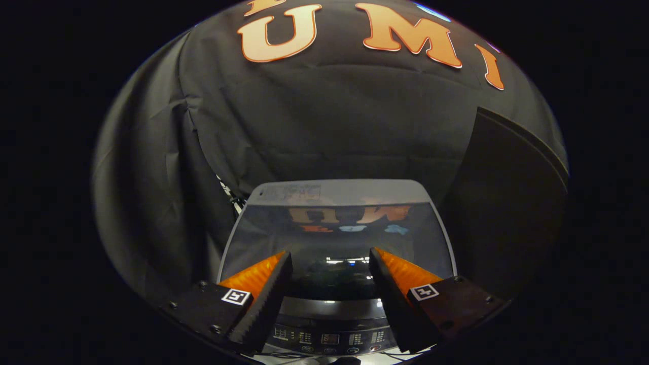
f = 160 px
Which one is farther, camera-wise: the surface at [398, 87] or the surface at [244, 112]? The surface at [244, 112]
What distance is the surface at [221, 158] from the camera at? 596 millimetres
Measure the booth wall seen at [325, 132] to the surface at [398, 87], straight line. 324 millimetres
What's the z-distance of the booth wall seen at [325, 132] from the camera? 562 millimetres
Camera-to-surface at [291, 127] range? 561 millimetres
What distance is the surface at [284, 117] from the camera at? 534 millimetres
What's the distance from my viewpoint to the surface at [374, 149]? 586 millimetres
